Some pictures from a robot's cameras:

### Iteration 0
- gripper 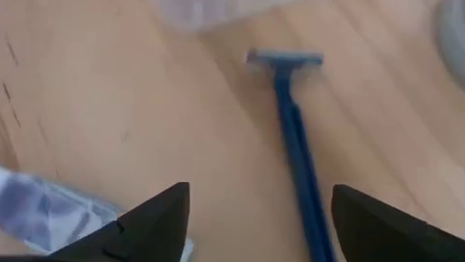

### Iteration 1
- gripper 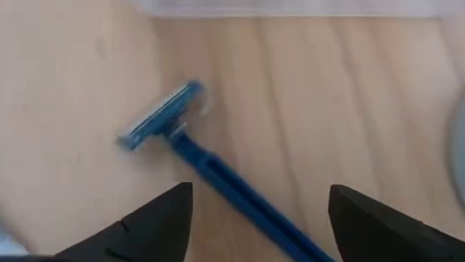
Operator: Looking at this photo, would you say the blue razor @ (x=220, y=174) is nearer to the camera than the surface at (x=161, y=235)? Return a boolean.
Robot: false
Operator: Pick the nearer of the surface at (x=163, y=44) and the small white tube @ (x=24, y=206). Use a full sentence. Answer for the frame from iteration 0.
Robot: Of the surface at (x=163, y=44) and the small white tube @ (x=24, y=206), the one in front from the camera's view is the small white tube @ (x=24, y=206).
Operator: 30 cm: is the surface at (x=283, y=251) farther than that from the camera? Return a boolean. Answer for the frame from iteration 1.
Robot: false
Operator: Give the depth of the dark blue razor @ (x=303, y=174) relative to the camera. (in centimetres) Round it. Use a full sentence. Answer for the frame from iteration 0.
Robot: The dark blue razor @ (x=303, y=174) appears at a camera distance of 15 cm.
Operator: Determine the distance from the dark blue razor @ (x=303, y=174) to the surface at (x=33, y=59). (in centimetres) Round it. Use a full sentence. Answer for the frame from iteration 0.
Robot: The distance from the dark blue razor @ (x=303, y=174) to the surface at (x=33, y=59) is 15 cm.
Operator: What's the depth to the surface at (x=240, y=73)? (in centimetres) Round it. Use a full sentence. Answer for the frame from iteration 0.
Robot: Relative to the camera, the surface at (x=240, y=73) sits at a depth of 17 cm.
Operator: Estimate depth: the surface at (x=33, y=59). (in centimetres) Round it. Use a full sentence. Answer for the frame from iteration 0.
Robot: The surface at (x=33, y=59) appears at a camera distance of 17 cm.
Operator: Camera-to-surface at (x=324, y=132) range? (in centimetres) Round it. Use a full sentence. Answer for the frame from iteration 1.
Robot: Relative to the camera, the surface at (x=324, y=132) sits at a depth of 14 cm.
